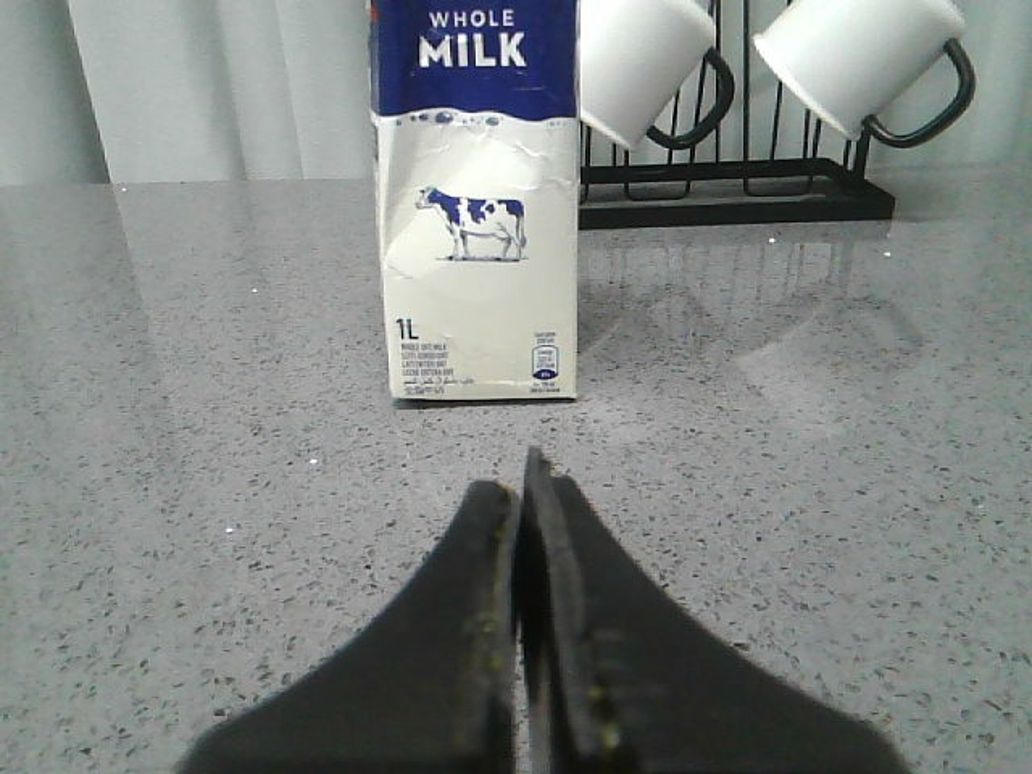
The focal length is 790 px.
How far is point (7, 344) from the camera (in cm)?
39.6
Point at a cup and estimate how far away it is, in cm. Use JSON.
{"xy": [847, 55], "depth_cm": 46.4}
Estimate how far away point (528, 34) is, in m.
0.26
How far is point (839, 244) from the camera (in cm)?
49.3
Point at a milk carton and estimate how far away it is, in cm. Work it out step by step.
Position in the image: (474, 87)
Edge pixels: (378, 201), (577, 196)
Size in pixels = √((577 - 378)² + (201 - 196)²) = 199 px
True size ≈ 7.1 cm
Distance = focal length · true size / size in pixels = 790 · 7.1 / 199 = 28.2 cm
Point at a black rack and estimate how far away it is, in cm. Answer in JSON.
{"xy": [794, 181], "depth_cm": 63.9}
